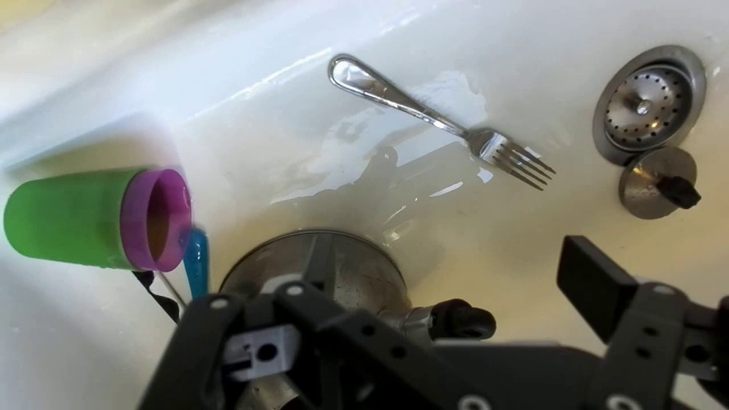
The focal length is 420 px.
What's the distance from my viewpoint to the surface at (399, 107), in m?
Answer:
That's 0.338 m.
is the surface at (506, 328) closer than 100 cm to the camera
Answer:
Yes.
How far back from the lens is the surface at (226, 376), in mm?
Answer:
86 mm from the camera.
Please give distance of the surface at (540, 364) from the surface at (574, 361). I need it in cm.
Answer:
Around 0.8 cm, point to point.
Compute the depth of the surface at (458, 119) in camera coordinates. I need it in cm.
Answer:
Roughly 35.4 cm.
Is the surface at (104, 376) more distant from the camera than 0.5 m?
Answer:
No.
